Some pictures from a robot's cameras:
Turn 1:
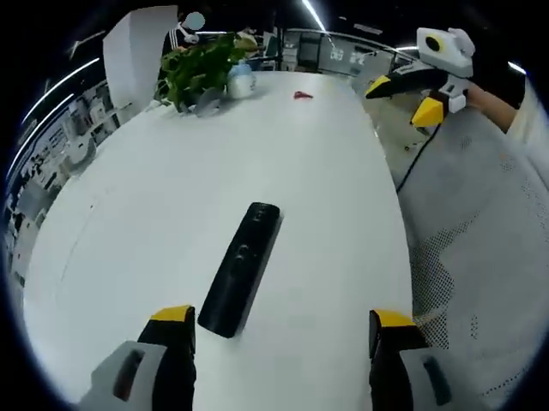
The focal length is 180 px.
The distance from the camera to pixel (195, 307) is 6.1 inches.
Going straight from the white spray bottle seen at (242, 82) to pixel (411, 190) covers 23.6 inches.
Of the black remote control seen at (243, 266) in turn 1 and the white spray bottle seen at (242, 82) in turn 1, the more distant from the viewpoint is the white spray bottle.
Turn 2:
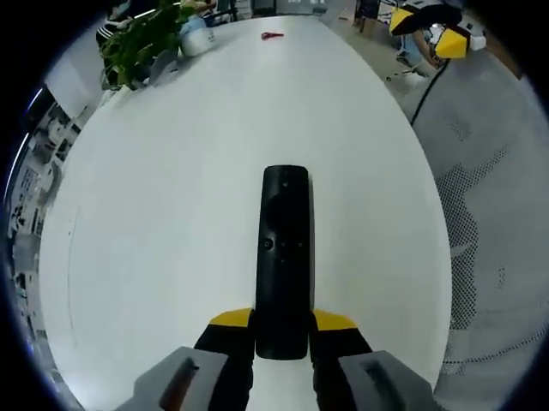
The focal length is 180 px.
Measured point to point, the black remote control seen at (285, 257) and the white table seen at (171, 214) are 4.9 inches apart.
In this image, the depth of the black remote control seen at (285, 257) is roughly 4.8 inches.
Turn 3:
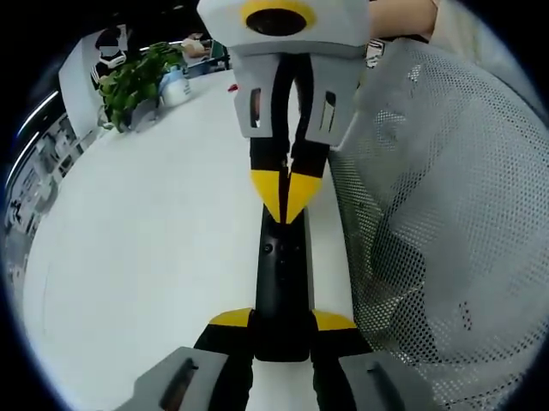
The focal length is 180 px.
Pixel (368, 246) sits 6.9 inches from the camera.
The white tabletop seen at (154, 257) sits 6.0 inches from the camera.
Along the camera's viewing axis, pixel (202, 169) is 9.0 inches out.
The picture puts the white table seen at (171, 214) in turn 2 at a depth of 6.3 inches.
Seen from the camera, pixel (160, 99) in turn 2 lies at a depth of 9.6 inches.
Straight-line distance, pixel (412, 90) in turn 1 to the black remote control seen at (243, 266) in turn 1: 12.4 inches.
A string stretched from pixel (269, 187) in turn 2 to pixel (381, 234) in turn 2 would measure 4.2 inches.
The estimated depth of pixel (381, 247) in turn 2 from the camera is 5.6 inches.
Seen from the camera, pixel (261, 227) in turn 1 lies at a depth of 7.6 inches.
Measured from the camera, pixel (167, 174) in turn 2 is 6.9 inches away.
